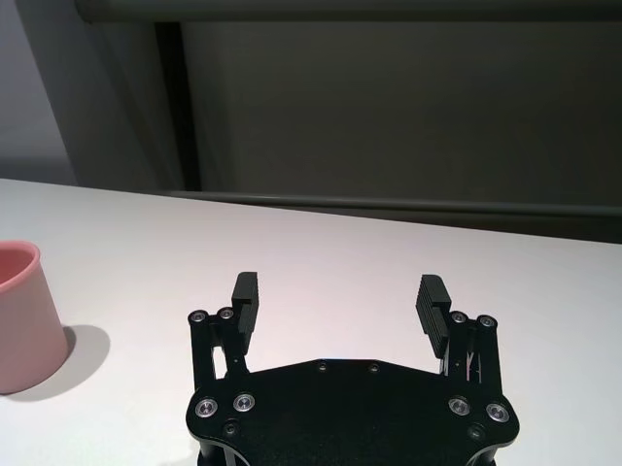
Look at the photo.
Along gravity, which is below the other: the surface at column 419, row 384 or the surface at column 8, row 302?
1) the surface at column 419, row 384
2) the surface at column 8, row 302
2) the surface at column 8, row 302
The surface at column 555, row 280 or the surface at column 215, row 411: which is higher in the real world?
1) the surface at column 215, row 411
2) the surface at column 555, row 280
1) the surface at column 215, row 411
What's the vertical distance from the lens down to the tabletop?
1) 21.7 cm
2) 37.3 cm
1) 21.7 cm
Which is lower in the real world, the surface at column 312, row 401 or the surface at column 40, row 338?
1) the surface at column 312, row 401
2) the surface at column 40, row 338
2) the surface at column 40, row 338
